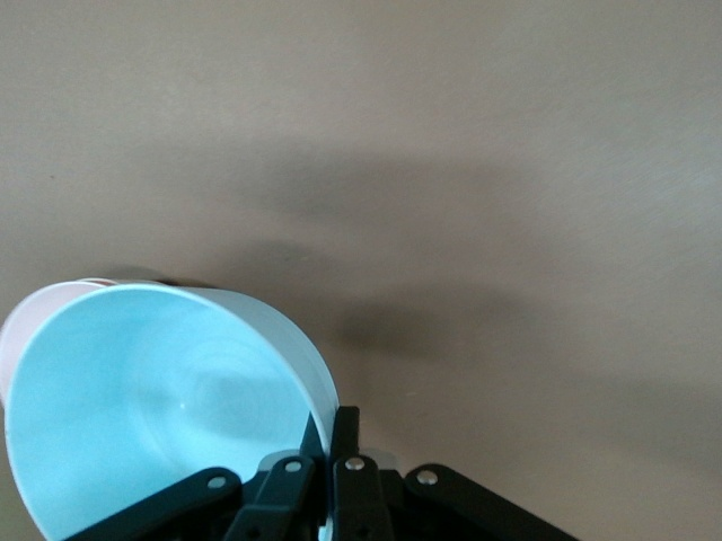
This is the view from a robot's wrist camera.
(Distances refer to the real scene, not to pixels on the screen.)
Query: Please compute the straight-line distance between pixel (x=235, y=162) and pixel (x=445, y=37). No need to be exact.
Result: About 14 centimetres
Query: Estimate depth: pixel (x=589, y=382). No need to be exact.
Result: About 23 centimetres
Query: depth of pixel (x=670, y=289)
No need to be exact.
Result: About 21 centimetres
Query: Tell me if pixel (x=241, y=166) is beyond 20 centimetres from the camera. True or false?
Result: True
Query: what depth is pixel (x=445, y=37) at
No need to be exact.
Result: About 22 centimetres
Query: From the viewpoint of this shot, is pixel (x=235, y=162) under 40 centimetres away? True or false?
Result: True
